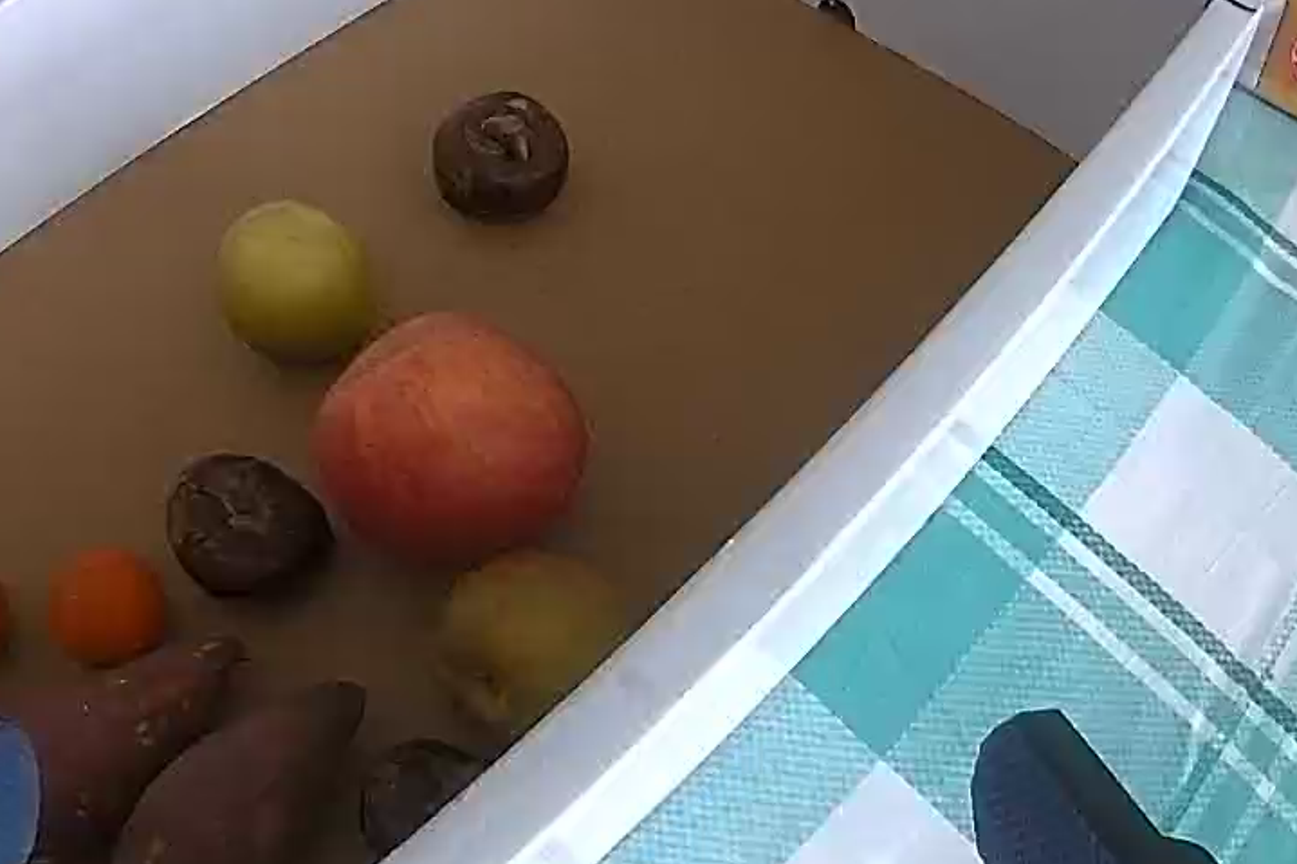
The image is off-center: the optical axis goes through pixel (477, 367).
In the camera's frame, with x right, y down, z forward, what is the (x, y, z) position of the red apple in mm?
(-13, 12, 261)
